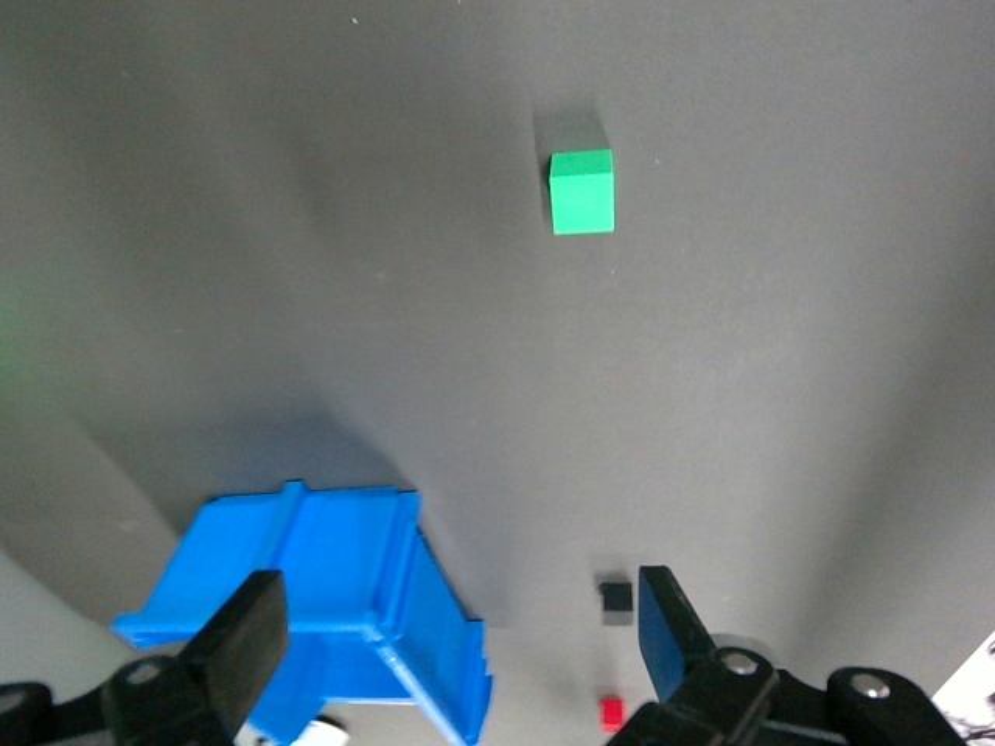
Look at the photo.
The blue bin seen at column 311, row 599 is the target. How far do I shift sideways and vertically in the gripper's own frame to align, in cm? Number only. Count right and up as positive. -15.1, -15.3
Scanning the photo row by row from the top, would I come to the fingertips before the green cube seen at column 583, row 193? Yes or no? no
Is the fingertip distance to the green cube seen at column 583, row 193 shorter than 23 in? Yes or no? yes
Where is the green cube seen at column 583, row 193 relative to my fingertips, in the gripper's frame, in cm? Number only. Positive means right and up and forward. 5.6, 15.1, 18.6
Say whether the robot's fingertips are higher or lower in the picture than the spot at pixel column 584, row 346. lower
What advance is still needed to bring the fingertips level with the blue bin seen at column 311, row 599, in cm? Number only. 33.0
